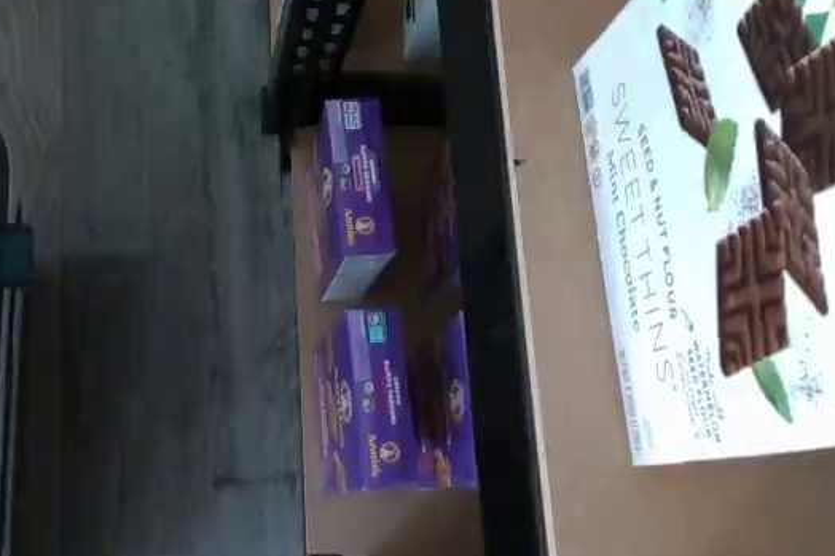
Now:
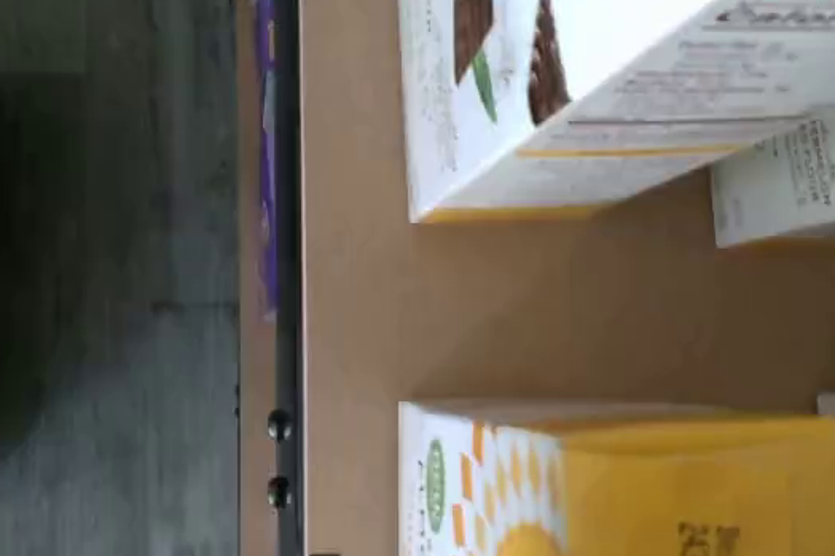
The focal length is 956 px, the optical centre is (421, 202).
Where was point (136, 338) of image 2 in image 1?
[199, 515]
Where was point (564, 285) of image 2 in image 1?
[767, 515]
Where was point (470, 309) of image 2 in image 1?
[692, 542]
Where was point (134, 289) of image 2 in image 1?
[196, 464]
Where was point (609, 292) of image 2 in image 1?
[804, 519]
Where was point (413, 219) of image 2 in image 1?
[638, 462]
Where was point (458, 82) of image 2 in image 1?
[726, 373]
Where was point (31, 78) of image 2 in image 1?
[96, 261]
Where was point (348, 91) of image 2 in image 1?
[570, 349]
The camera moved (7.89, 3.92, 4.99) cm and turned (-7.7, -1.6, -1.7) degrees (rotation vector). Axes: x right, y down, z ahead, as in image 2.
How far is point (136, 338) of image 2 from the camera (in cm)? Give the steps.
Same point in image 1: (199, 515)
Lens distortion: small
Without the rotation = (199, 515) rotated by (7.7, 1.6, 1.7) degrees = (227, 371)
Parallax in x = 227 − 136 = 91 px
Pixels from centre = 227 − 421 = -194 px
Depth = (focal length × move right − pixels from centre × move ahead) / parallax = (956 × 7.89 − (-194) × 4.99) / 91 = (7542.84 − (-968.06)) / 91 = 8510.9 / 91 = 93.5 cm
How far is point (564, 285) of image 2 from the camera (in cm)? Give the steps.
Same point in image 1: (767, 515)
Lens distortion: small
Without the rotation = (767, 515) rotated by (7.7, 1.6, 1.7) degrees = (778, 391)
Parallax in x = 778 − 564 = 214 px
Pixels from centre = 778 − 421 = 357 px
Depth = (focal length × move right − pixels from centre × move ahead) / parallax = (956 × 7.89 − 357 × 4.99) / 214 = (7542.84 − 1781.43) / 214 = 5761.41 / 214 = 26.9 cm
